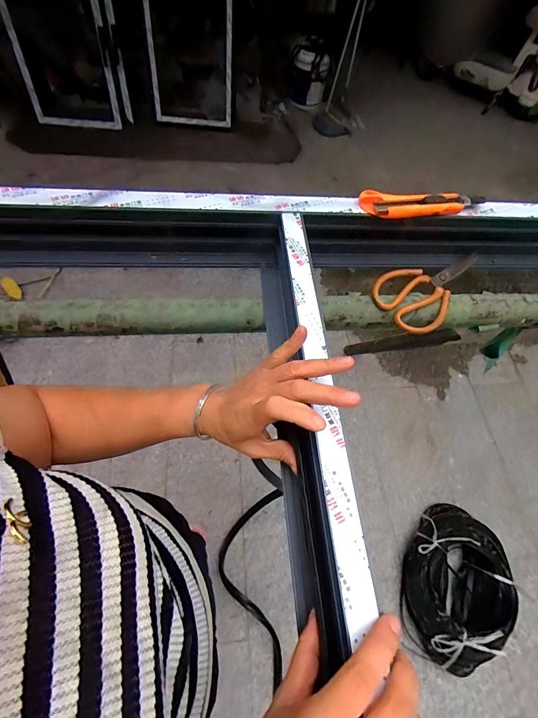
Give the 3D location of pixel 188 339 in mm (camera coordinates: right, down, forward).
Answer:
(-401, -96, 1692)

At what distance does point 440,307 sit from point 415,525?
3.895ft

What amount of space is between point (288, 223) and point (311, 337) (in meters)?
0.17

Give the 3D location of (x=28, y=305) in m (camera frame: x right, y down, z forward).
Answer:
(-0.302, -0.068, 0.429)

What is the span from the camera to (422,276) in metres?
0.50

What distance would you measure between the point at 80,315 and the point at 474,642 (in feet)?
4.64

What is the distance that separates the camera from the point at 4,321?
0.42 meters

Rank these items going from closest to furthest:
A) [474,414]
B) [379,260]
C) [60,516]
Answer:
[60,516] < [379,260] < [474,414]

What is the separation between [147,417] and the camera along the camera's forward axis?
37.0cm

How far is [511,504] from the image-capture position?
4.523 ft

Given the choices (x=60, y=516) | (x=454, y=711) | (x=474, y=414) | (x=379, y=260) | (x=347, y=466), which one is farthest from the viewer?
(x=474, y=414)

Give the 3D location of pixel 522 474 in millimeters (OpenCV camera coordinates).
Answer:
(1135, 520, 1530)

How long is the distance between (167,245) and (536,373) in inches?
79.40

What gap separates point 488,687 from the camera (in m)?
1.12

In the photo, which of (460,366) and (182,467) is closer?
(182,467)

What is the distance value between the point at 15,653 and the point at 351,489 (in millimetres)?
231

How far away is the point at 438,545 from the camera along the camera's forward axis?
1220 millimetres

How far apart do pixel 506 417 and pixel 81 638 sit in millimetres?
1943

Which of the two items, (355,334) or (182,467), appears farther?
(355,334)

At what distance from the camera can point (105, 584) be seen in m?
0.24

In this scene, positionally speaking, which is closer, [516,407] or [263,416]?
[263,416]

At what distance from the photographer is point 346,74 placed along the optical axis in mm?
2225

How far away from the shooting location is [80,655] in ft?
0.68
